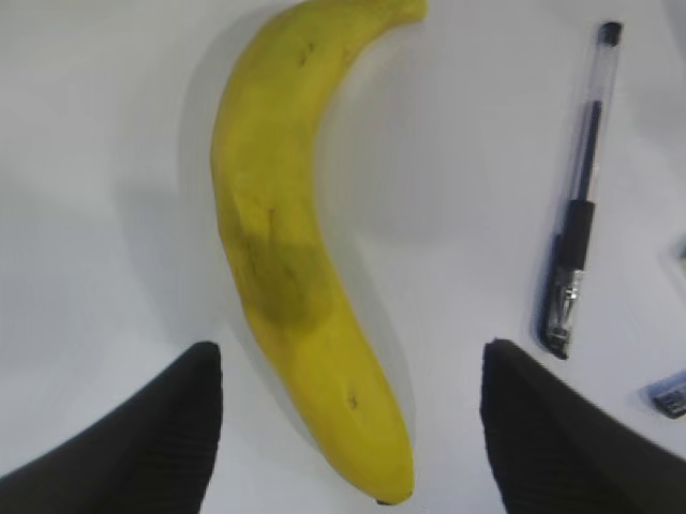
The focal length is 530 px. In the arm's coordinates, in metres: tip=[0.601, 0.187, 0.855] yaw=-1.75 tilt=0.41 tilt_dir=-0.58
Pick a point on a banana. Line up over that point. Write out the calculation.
Banana: at (286, 75)
Where the gripper would land: (323, 334)
Error right in the picture ≈ -0.013 m
Error up in the picture ≈ 0.087 m
Picture right, in the arm's axes = (cos(yaw), sin(yaw)) = (cos(-1.75), sin(-1.75)) = (-0.178, -0.984)
Picture up, in the arm's axes = (-sin(yaw), cos(yaw)) = (0.984, -0.178)
Move = error right * picture right + error up * picture up = -0.013 * (-0.178, -0.984) + 0.087 * (0.984, -0.178) = (0.088, -0.003) m
Target = tip + move = (0.601, 0.187) + (0.088, -0.003) = (0.689, 0.184) m
Distance to move = sqrt(0.088^2 + (-0.003)^2) = 0.088 m
Already lined up (within 0.02 m)? 0.088 >= 0.02, so no
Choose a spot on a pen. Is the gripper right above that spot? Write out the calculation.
Pen: at (568, 265)
Where the gripper would land: (323, 334)
Error right in the picture ≈ 0.108 m
Error up in the picture ≈ 0.022 m
Picture right, in the arm's axes = (cos(yaw), sin(yaw)) = (cos(-1.75), sin(-1.75)) = (-0.178, -0.984)
Picture up, in the arm's axes = (-sin(yaw), cos(yaw)) = (0.984, -0.178)
Move = error right * picture right + error up * picture up = 0.108 * (-0.178, -0.984) + 0.022 * (0.984, -0.178) = (0.002, -0.110) m
Target = tip + move = (0.601, 0.187) + (0.002, -0.110) = (0.603, 0.077) m
Distance to move = sqrt(0.002^2 + (-0.110)^2) = 0.110 m
Lined up (within 0.02 m)? 0.110 >= 0.02, so no
